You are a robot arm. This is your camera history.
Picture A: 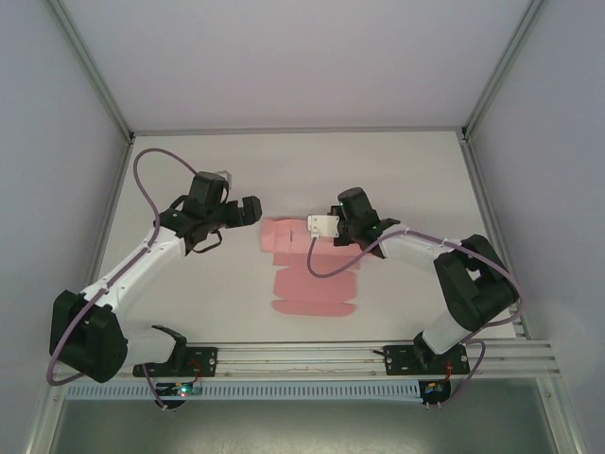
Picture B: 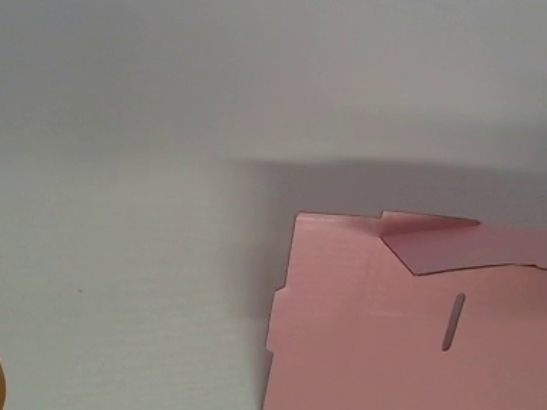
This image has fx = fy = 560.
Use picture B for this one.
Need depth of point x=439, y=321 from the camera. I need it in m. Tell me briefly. From where the picture was taken, point x=439, y=321 is about 0.255 m away.
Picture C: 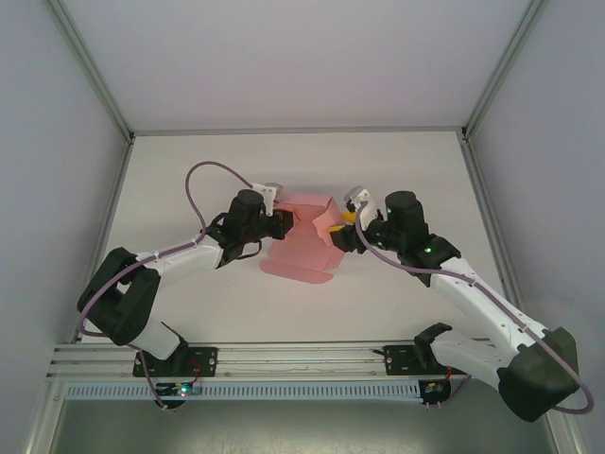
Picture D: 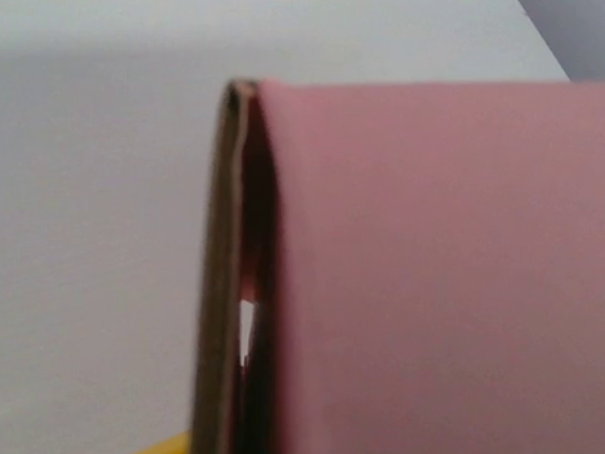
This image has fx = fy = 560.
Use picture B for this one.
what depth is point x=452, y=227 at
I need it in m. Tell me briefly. Seen from the camera, point x=452, y=227 lies at a depth of 0.245 m.
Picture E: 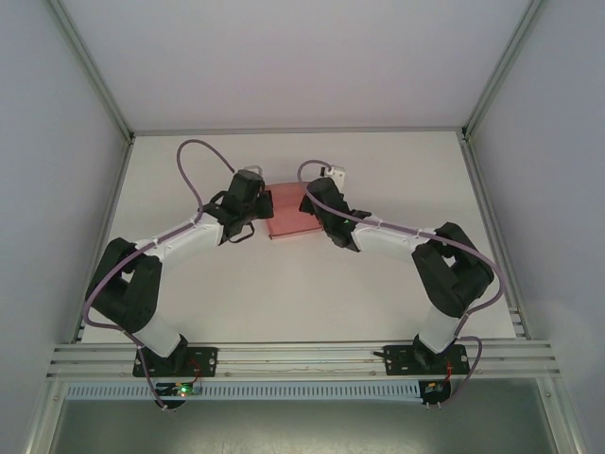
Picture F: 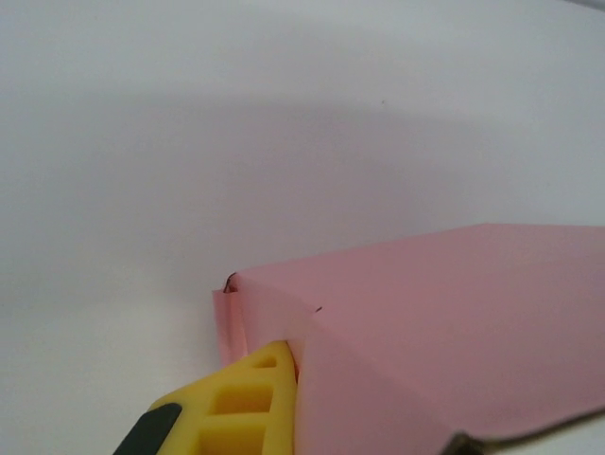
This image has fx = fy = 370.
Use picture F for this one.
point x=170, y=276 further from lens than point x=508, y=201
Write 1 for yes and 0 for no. 0
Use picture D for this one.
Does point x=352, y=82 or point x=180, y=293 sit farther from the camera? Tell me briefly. Between point x=180, y=293 and point x=352, y=82, the one that lies farther from the camera is point x=352, y=82.
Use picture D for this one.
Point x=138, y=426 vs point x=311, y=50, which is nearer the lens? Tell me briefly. Of point x=138, y=426 and point x=311, y=50, nearest the camera position is point x=138, y=426.
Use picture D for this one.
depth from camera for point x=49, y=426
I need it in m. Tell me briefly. The z-distance from the camera to point x=49, y=426 is 0.186 m.
